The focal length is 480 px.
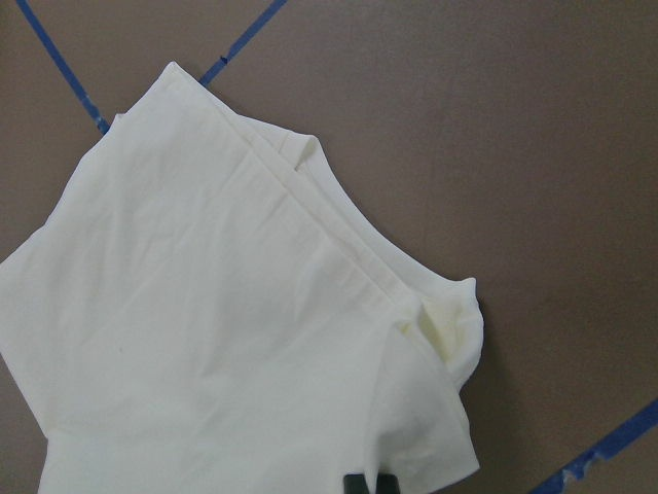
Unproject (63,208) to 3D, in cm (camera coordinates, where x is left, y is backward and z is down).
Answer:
(25.0, -44.5, -3.5)

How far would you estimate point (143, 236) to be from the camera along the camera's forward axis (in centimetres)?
40.7

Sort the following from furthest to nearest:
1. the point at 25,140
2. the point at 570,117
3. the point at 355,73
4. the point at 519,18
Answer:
the point at 25,140, the point at 355,73, the point at 519,18, the point at 570,117

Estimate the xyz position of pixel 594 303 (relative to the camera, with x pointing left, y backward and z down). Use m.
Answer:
(-0.157, -0.281, 0.034)

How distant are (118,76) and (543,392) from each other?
44.7 centimetres

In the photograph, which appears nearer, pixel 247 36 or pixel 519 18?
pixel 519 18

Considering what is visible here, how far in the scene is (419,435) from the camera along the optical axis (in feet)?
0.54

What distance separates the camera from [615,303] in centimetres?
27.8

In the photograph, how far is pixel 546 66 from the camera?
314 mm

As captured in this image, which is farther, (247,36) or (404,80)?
(247,36)

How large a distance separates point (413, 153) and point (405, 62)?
0.237ft

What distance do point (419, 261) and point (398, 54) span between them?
157 mm

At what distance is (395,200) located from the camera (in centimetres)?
33.4

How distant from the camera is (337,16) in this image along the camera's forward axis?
14.86 inches

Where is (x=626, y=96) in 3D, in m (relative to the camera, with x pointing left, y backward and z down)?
(-0.184, -0.294, -0.093)

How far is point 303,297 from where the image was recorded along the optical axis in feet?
1.14

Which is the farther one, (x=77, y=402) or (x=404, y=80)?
(x=77, y=402)

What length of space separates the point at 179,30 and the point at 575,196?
1.193 feet

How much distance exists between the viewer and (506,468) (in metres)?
0.28

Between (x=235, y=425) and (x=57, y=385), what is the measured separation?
0.18m

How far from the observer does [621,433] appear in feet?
0.87

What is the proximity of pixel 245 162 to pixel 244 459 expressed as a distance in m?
0.23

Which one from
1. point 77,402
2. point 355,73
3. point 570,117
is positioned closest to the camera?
point 570,117
